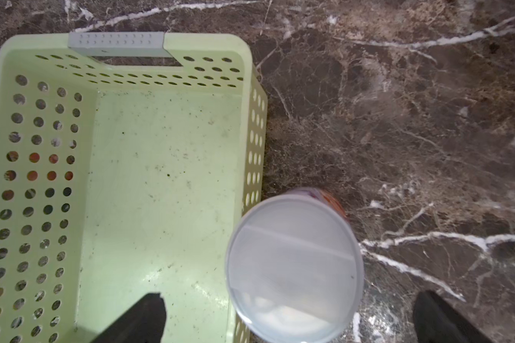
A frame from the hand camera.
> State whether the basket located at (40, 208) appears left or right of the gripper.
My answer: left.
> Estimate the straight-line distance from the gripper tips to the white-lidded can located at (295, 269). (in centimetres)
2.5 cm away.
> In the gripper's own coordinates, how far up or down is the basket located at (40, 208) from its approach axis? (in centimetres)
Shift 4.9 cm down.
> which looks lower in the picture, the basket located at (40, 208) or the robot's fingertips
In the picture, the robot's fingertips appear lower than the basket located at (40, 208).
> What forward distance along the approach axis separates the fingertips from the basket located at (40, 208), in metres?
The basket located at (40, 208) is 0.122 m ahead.
